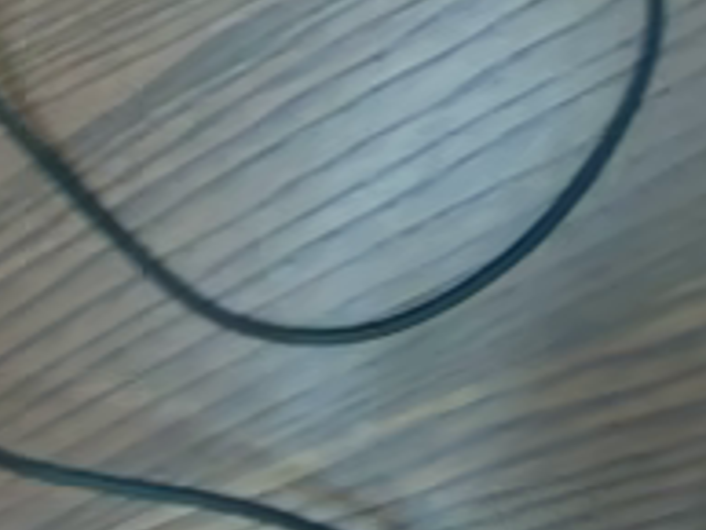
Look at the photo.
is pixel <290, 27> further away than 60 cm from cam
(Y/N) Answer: N
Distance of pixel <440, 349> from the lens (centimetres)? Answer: 33.3 cm
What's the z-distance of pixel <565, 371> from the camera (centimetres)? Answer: 32.8 cm
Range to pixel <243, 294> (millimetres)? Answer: 341 mm
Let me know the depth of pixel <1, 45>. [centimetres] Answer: 35.2 cm
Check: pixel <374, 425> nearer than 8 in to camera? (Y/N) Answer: N
